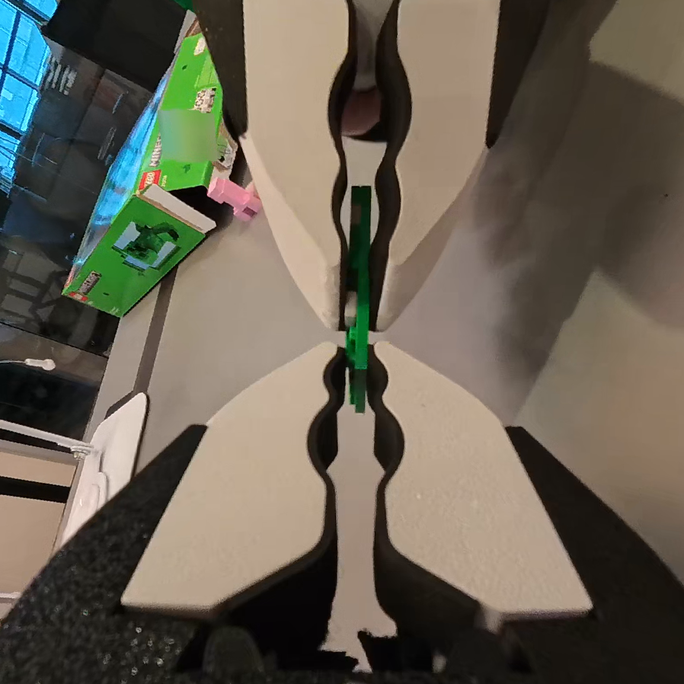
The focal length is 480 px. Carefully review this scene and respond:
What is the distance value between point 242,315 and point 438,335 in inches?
7.89

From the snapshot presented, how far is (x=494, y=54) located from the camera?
0.417ft

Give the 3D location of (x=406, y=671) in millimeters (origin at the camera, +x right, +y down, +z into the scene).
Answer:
(22, 112, 151)

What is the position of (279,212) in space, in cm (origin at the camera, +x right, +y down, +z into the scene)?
(-1.6, -3.3, 13.0)

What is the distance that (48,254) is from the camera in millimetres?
3851

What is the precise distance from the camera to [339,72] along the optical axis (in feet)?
0.419

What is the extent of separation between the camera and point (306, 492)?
0.079m

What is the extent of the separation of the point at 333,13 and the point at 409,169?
0.042m

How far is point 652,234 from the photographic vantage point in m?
0.147

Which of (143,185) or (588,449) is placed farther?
(143,185)

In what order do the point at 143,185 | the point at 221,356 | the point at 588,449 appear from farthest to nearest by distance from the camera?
the point at 143,185
the point at 221,356
the point at 588,449

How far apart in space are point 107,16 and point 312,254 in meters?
1.735

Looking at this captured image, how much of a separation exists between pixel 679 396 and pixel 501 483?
77 millimetres

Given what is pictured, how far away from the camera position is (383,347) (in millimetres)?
121

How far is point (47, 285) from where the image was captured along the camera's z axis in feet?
11.923

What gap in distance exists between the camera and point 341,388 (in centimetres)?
12.0

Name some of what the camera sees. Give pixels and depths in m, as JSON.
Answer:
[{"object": "single thin green lego plate", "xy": [360, 368], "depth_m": 0.125}]
